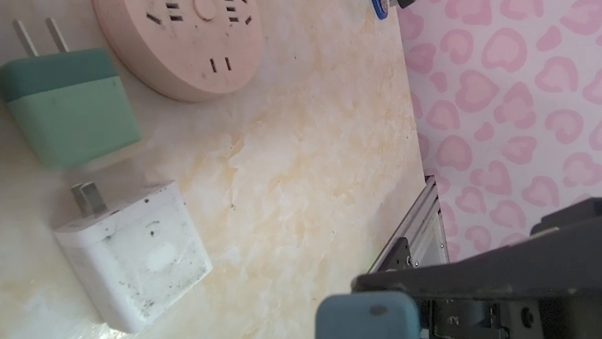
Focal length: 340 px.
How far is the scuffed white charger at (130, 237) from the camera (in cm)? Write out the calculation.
True size ≈ 7.8 cm
Edges: (95, 176), (170, 306)
Size in pixels = √((170 - 95)² + (306 - 176)²) = 150 px
Distance = focal length × true size / size in pixels = 340 × 7.8 / 150 = 17.7 cm
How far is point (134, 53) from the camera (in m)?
0.19
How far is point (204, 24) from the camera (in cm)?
21.6
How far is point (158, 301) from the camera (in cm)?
18.0
